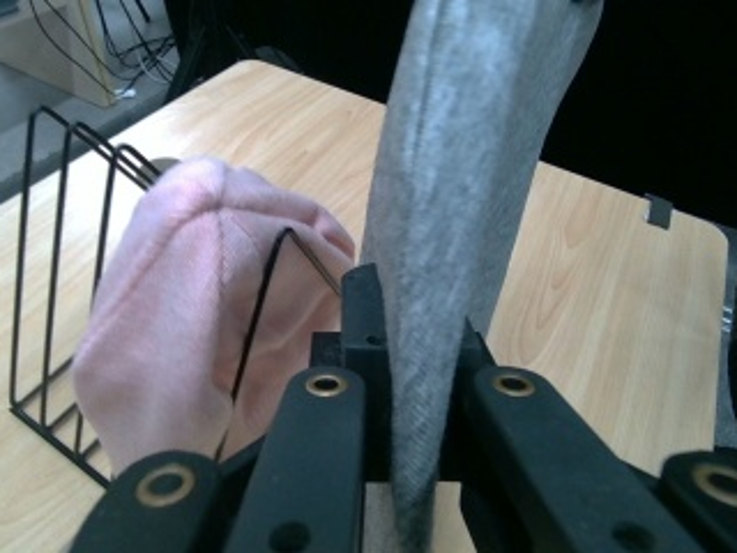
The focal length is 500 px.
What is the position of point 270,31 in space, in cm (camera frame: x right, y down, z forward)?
(-31.8, -79.3, 159.4)

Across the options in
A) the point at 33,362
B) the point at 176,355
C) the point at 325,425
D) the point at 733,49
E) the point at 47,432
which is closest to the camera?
the point at 325,425

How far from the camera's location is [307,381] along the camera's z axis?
0.239ft

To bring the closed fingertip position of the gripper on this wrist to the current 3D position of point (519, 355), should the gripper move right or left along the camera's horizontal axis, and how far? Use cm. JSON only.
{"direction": "right", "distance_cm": 11.2}

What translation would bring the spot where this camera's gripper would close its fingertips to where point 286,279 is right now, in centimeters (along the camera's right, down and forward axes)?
(-3.8, -0.6, 9.8)

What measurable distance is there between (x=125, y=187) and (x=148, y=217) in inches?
13.06

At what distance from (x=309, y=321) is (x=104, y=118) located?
1.588 m

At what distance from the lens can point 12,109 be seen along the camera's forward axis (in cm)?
148.6

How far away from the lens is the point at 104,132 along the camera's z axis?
1468 mm

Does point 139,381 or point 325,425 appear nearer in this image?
point 325,425

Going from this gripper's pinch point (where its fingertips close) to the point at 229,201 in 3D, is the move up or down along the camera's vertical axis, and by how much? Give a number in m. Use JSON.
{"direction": "up", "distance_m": 0.036}

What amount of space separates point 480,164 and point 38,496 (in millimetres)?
331

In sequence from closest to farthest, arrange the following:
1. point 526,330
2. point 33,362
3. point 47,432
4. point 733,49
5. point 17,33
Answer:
point 47,432 < point 33,362 < point 526,330 < point 733,49 < point 17,33

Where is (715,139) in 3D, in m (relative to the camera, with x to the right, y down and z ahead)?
(0.812, -0.322, 1.216)

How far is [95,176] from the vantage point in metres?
0.471

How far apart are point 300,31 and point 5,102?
37.81 inches

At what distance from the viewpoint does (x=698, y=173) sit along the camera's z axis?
4.245ft

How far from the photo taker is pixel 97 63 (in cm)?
148.1

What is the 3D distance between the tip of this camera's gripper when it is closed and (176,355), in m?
0.098

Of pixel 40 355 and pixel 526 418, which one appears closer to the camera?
pixel 526 418

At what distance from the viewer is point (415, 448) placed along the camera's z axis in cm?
7.8

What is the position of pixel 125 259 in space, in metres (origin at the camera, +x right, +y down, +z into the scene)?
(-0.091, -0.006, 0.182)

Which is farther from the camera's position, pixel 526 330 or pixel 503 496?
pixel 526 330

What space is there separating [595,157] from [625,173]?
0.089 metres

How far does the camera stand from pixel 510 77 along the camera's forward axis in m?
0.077

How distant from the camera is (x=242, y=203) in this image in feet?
0.631
